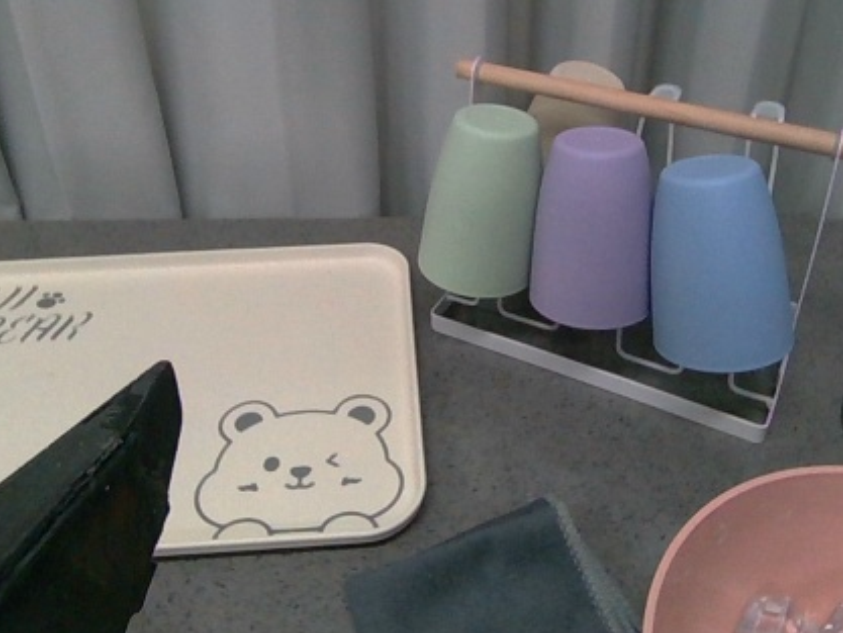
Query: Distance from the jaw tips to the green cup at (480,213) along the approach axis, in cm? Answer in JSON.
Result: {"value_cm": 33.8}
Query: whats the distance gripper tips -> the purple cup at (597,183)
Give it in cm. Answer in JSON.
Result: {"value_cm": 35.6}
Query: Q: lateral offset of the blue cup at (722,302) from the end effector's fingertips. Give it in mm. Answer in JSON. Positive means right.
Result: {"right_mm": 146}
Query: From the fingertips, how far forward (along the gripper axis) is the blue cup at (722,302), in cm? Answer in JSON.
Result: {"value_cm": 26.5}
